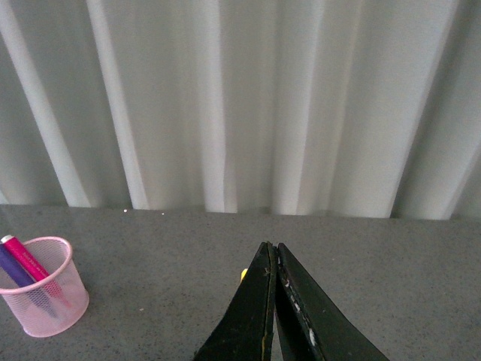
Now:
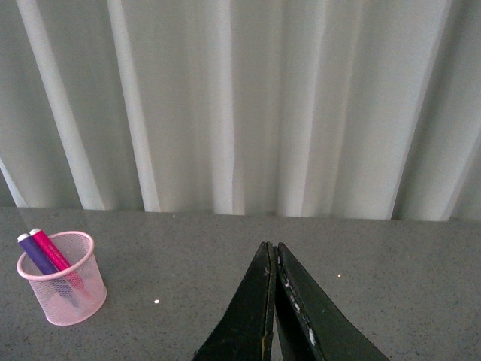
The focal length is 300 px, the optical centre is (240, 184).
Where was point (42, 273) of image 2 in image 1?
[17, 284]
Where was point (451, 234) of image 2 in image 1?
[452, 234]
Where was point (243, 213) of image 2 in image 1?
[235, 211]
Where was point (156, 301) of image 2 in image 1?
[141, 309]
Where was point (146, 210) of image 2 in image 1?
[134, 207]
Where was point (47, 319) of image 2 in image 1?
[24, 330]
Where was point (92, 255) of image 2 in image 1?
[70, 262]
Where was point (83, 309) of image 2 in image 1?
[63, 319]
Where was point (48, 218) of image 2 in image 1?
[30, 216]
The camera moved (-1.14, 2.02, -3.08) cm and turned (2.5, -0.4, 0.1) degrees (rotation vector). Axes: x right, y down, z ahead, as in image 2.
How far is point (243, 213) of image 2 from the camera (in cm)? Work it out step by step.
Same point in image 1: (235, 211)
Lens distortion: small
Without the rotation = (235, 211) rotated by (-2.5, 0.4, -0.1) degrees = (237, 224)
Parallax in y = 224 - 213 = 11 px
Pixels from centre = 224 - 184 = 40 px
Depth = (focal length × move down - pixels from centre × move ahead) / parallax = (300 × 2.02 - 40 × (-3.08)) / 11 = (606 - (-123.2)) / 11 = 729.2 / 11 = 66.3 cm
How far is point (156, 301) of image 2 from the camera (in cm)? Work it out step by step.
Same point in image 1: (141, 309)
Lens distortion: small
Without the rotation = (141, 309) rotated by (-2.5, 0.4, -0.1) degrees = (142, 325)
Parallax in y = 325 - 301 = 24 px
Pixels from centre = 325 - 184 = 141 px
Depth = (focal length × move down - pixels from centre × move ahead) / parallax = (300 × 2.02 - 141 × (-3.08)) / 24 = (606 - (-434.28)) / 24 = 1040.28 / 24 = 43.3 cm
